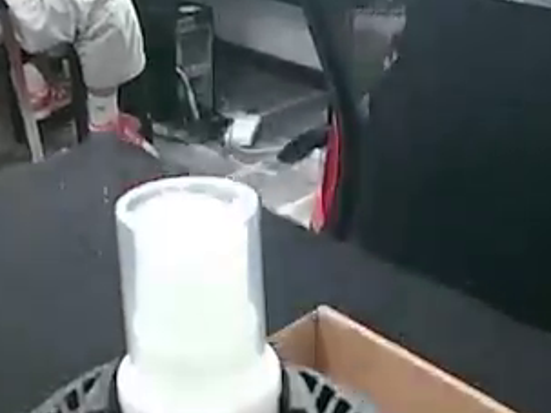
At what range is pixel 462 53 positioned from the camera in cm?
69.9

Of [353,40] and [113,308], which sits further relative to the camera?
[353,40]

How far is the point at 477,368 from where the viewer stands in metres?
0.508

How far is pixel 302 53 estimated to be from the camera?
2.459 metres

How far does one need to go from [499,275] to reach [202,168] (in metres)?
1.311

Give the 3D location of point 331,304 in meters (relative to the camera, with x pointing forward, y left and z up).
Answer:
(0.561, -0.039, -0.067)

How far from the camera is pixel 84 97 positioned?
6.602ft

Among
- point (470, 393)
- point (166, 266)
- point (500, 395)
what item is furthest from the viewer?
point (500, 395)

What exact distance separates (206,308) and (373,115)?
2.277 ft

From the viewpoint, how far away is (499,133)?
28.07 inches

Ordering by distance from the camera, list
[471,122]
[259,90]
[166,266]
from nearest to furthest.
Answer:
1. [166,266]
2. [471,122]
3. [259,90]

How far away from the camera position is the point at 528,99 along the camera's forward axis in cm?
68.4

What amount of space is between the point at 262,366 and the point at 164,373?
1.5 cm

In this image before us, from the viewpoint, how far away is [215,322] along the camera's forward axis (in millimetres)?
115

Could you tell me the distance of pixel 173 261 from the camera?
11.1 cm

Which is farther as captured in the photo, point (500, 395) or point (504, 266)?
point (504, 266)

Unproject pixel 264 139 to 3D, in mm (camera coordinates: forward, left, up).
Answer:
(2162, 29, 176)

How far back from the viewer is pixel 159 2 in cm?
222.0

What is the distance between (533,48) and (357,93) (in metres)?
0.190

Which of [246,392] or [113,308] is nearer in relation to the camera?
[246,392]

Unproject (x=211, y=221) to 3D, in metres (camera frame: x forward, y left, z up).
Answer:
(0.113, 0.009, -0.002)

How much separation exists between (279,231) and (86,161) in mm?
203
